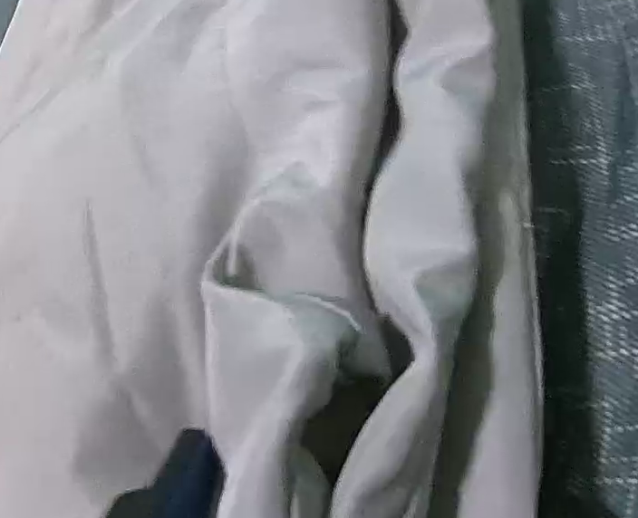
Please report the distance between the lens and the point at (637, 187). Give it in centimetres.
11.5 cm
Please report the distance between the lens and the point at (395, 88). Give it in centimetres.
12.6 cm
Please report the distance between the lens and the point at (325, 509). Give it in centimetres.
8.8 cm
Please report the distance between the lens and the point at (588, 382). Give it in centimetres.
10.6 cm
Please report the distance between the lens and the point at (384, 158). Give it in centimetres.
12.1 cm
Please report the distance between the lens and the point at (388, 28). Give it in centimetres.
13.4 cm
